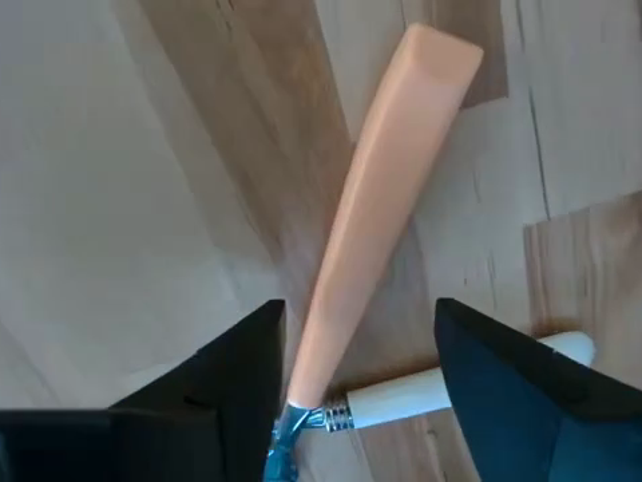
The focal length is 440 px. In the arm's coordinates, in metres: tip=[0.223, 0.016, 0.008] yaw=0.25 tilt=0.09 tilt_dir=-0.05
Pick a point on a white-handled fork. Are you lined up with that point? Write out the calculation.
White-handled fork: at (430, 391)
Where the gripper would land: (356, 292)
Offset right in the picture ≈ 0.027 m
Offset up in the picture ≈ -0.043 m
Picture right, in the arm's axes = (cos(yaw), sin(yaw)) = (cos(0.25), sin(0.25)) = (0.969, 0.247)
Picture up, in the arm's axes = (-sin(yaw), cos(yaw)) = (-0.247, 0.969)
Move = offset right × picture right + offset up × picture up = 0.027 × (0.969, 0.247) + (-0.043) × (-0.247, 0.969) = (0.037, -0.035) m
Goal = tip + move = (0.223, 0.016) + (0.037, -0.035) = (0.260, -0.019) m
Length of the move = √(0.037² + (-0.035)²) = 0.051 m
Lined up (within 0.02 m)? 0.051 ≥ 0.02, so no
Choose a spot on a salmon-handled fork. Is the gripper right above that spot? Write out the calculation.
Salmon-handled fork: at (376, 216)
Where the gripper would land: (356, 292)
Offset right in the picture ≈ 0.005 m
Offset up in the picture ≈ 0.024 m
Picture right, in the arm's axes = (cos(yaw), sin(yaw)) = (cos(0.25), sin(0.25)) = (0.969, 0.247)
Picture up, in the arm's axes = (-sin(yaw), cos(yaw)) = (-0.247, 0.969)
Move = offset right × picture right + offset up × picture up = 0.005 × (0.969, 0.247) + 0.024 × (-0.247, 0.969) = (-0.001, 0.024) m
Goal = tip + move = (0.223, 0.016) + (-0.001, 0.024) = (0.222, 0.040) m
Length of the move = √((-0.001)² + 0.024²) = 0.024 m
Lined up (within 0.02 m)? 0.024 ≥ 0.02, so no
